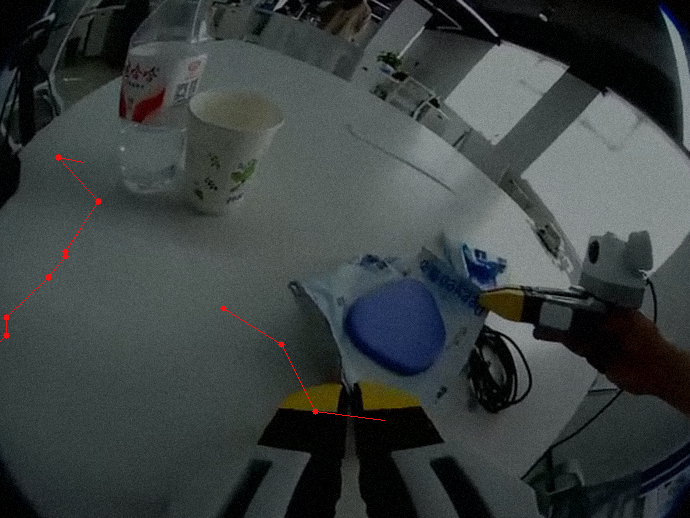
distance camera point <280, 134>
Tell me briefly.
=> Looks like 0.30 m.
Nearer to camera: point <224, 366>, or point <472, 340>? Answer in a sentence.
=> Pretty sure it's point <224, 366>.
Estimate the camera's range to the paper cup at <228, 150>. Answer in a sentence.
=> The depth is 0.13 m.
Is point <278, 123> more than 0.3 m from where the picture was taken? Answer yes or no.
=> no
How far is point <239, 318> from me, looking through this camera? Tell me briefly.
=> About 0.14 m.
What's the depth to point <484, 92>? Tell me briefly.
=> Depth: 2.91 m.
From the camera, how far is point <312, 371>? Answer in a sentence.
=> It's about 0.15 m away.
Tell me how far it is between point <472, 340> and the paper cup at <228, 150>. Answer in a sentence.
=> I get 0.24 m.
